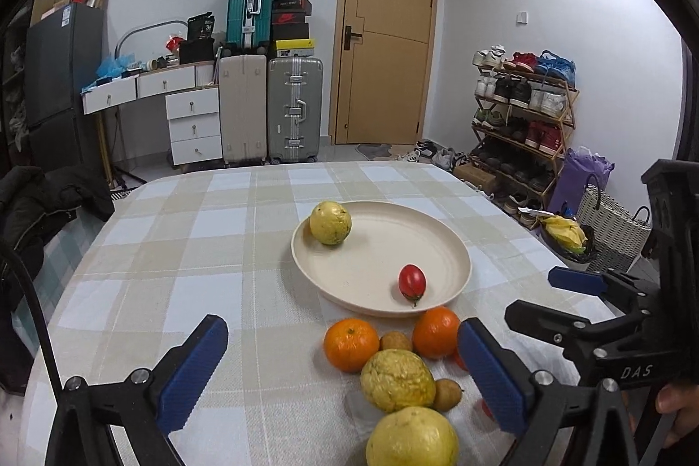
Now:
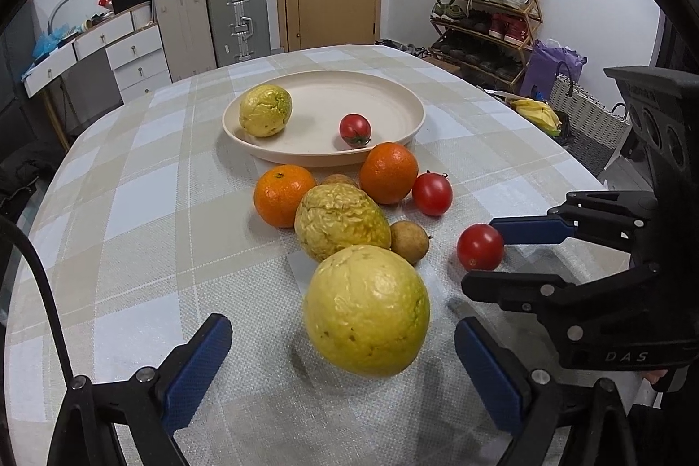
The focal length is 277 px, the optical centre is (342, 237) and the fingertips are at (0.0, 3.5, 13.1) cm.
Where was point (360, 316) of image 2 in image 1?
[414, 461]
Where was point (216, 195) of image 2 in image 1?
[281, 320]
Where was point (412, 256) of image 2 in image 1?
[448, 406]
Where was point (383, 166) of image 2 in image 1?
[435, 331]
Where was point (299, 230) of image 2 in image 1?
[367, 385]
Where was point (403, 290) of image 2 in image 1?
[445, 446]
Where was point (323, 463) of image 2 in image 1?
out of view
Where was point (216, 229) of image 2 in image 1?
[282, 357]
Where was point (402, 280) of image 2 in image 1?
[445, 439]
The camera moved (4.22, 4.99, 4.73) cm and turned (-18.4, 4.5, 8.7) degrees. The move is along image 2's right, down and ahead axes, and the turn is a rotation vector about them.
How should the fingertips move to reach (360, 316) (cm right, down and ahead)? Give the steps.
Match in image 1: (414, 461)
Lens distortion: too large to triangulate
Depth ≈ 11.0 cm
Right of the camera = (x − centre x) × depth / focal length = (360 − 342) × 11.0 / 277 = 0.7 cm
Down from the camera = (y − centre y) × depth / focal length = (316 − 237) × 11.0 / 277 = 3.1 cm
From the fingertips = (right, down, depth) − fingertips = (0.7, 3.1, 11.0) − (0.0, 3.5, 13.1) = (0.7, -0.4, -2.1) cm
Between the fingers? yes
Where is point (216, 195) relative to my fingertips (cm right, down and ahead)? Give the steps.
Match in image 1: (281, 320)
Lens distortion: too large to triangulate
Depth ≈ 24.6 cm
Right of the camera ≈ -12.1 cm
Down from the camera ≈ -4.1 cm
From the fingertips = (right, down, depth) − fingertips = (-12.1, -4.1, 24.6) − (0.0, 3.5, 13.1) = (-12.1, -7.6, 11.5) cm
Between the fingers? no
